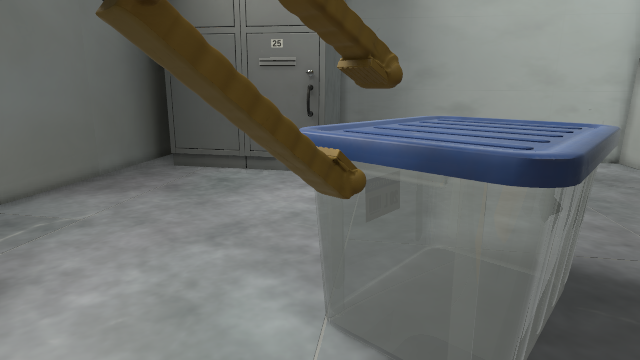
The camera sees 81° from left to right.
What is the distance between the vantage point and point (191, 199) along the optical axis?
102.9 centimetres

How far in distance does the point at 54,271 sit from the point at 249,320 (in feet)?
1.20

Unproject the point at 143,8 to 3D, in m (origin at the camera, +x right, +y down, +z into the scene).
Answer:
(-0.073, -0.071, 0.156)

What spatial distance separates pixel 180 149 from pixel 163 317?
1.05 meters

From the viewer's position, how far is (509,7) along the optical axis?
1551 mm

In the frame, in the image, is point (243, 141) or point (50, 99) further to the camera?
point (243, 141)

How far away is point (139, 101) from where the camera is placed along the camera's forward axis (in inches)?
58.72

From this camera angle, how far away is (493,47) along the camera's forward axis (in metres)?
1.59

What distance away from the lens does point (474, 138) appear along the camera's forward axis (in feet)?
1.32

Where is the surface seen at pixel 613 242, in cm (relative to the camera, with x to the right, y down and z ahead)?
(59.3, 12.6, 76.4)

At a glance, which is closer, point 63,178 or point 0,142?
point 0,142

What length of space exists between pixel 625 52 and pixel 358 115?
109.6 centimetres

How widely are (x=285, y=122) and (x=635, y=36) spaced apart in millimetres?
1879

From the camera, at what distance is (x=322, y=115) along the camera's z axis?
132.8 cm

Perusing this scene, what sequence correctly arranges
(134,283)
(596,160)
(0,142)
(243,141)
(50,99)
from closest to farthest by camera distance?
1. (596,160)
2. (134,283)
3. (0,142)
4. (50,99)
5. (243,141)

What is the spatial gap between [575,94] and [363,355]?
163.7 centimetres

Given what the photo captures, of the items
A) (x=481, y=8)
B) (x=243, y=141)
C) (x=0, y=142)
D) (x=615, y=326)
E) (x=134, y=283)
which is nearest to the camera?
(x=615, y=326)

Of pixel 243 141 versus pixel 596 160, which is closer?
pixel 596 160

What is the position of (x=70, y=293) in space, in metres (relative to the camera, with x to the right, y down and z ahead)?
(-0.365, 0.166, 0.553)

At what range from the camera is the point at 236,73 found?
7.72 inches

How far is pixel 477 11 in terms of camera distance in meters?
1.57

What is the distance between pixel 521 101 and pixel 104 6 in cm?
176.8

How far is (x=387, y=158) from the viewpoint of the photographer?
13.67 inches
